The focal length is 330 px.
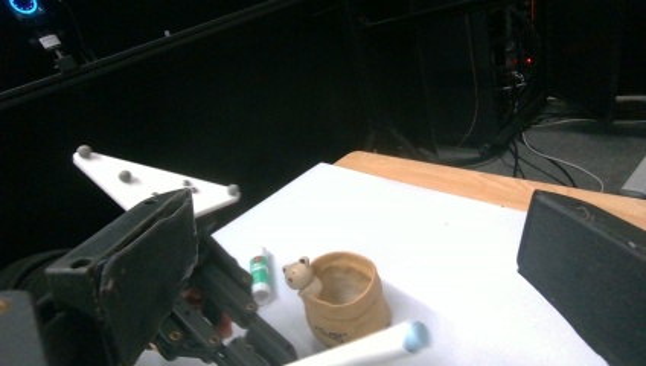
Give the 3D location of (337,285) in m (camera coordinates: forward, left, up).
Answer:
(0.362, -0.016, -0.113)

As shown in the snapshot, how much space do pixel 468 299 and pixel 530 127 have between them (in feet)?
6.044

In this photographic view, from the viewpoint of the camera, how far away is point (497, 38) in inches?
67.97

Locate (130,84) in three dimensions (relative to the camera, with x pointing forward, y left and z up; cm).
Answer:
(104.9, 61.3, 31.2)

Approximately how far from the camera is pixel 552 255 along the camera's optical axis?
0.078 meters

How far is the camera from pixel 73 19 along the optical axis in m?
0.960

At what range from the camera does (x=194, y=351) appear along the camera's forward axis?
7.68 inches

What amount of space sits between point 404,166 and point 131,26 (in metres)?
0.985

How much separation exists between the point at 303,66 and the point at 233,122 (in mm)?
396

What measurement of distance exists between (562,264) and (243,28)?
1.340 metres

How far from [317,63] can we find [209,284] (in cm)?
135.4

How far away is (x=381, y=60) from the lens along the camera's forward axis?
1515mm

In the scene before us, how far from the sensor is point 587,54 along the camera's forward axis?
1.453 meters

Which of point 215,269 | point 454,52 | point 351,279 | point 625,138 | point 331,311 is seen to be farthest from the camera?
point 625,138

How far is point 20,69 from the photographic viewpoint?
920 millimetres

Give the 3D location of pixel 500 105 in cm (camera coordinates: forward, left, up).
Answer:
(164.5, -88.8, 38.2)

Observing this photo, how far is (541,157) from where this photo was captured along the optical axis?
1.557 m

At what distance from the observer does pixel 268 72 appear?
1313 mm

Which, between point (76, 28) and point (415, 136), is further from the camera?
point (415, 136)

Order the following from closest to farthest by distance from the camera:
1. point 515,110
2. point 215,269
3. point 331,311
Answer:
1. point 215,269
2. point 331,311
3. point 515,110

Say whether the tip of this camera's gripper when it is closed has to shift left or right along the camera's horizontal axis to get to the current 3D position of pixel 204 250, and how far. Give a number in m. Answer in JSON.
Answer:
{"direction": "left", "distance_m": 0.092}

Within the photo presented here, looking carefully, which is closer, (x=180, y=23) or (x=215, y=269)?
(x=215, y=269)

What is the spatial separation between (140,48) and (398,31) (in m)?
0.960

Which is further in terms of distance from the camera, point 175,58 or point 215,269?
point 175,58

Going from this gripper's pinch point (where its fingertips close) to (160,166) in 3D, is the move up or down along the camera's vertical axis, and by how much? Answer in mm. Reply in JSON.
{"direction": "up", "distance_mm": 61}

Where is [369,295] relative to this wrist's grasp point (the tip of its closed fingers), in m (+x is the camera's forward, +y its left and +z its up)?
(0.178, -0.032, -0.092)

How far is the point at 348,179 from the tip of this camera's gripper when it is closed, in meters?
0.523
